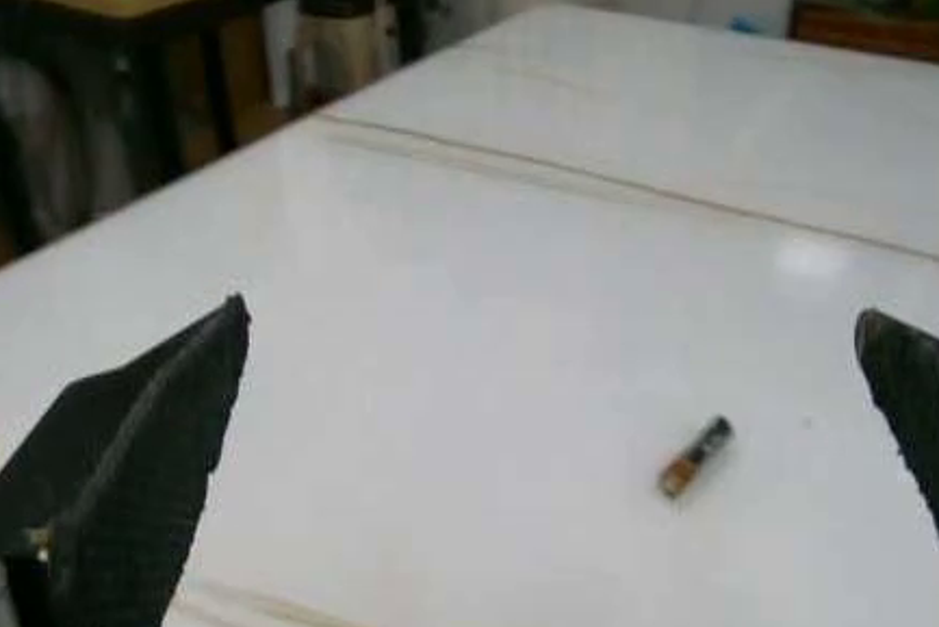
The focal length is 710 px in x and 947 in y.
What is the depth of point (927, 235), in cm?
42.1
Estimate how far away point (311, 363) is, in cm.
36.3
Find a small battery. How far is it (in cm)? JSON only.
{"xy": [697, 454], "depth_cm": 29.2}
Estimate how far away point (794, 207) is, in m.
0.46
